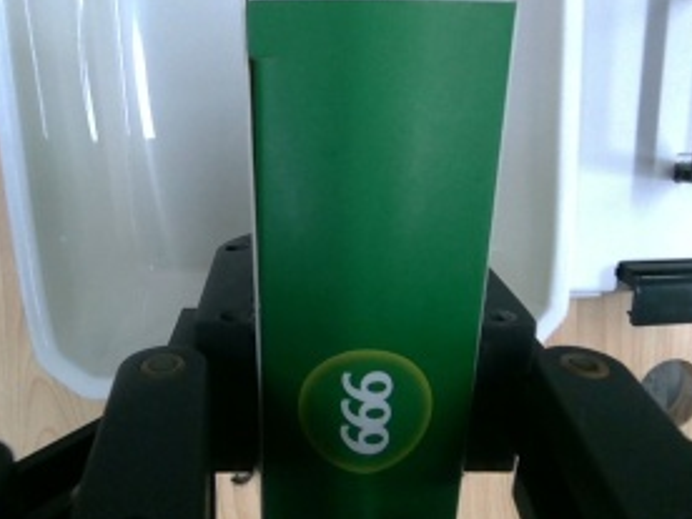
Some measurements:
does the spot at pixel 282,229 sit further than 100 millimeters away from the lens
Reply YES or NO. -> NO
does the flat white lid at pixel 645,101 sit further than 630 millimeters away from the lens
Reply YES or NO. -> NO
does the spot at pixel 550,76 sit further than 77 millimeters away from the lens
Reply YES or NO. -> YES
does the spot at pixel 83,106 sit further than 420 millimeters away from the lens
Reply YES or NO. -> NO
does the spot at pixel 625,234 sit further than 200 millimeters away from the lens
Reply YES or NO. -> YES
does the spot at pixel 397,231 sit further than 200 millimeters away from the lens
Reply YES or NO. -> NO
